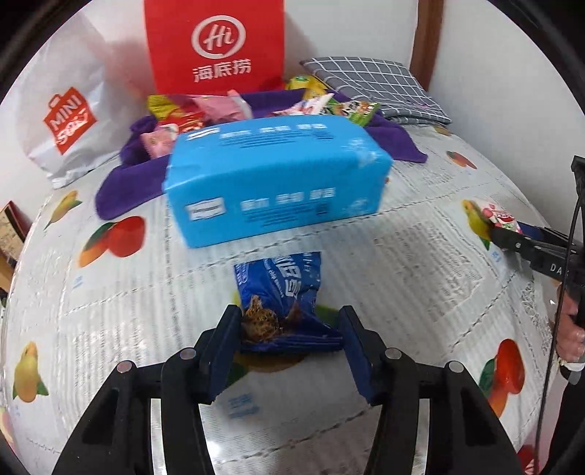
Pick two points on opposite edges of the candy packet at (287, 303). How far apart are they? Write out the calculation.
True size ≈ 5.1 cm
Endpoints: (283, 256), (293, 352)
Size in the image = √((293 − 283)² + (352 − 256)²) = 97 px
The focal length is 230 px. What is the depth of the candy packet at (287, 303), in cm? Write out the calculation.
Depth = focal length × true size / size in the image = 230 × 5.1 / 97 = 12.1 cm
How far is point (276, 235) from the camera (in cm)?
16.2
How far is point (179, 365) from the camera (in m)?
0.065
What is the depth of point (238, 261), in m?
0.148
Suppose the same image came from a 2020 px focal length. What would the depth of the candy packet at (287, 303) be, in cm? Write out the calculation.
Depth = focal length × true size / size in the image = 2020 × 5.1 / 97 = 106.2 cm
